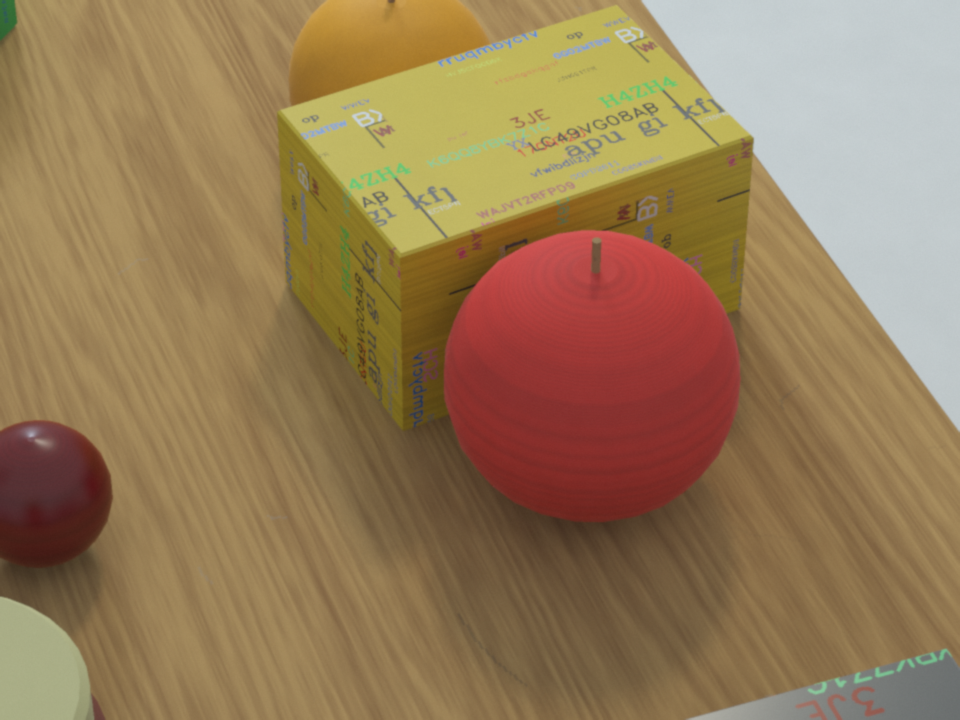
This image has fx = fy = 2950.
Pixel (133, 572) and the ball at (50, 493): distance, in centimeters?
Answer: approx. 3.8 centimeters
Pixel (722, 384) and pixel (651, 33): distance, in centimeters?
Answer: approx. 24.2 centimeters
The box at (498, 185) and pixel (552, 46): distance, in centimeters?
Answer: approx. 7.0 centimeters
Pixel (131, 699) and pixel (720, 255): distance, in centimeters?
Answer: approx. 22.4 centimeters
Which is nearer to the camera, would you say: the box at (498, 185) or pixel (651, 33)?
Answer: the box at (498, 185)
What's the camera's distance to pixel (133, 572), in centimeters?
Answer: approx. 80.1 centimeters
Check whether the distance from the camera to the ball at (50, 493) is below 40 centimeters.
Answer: no
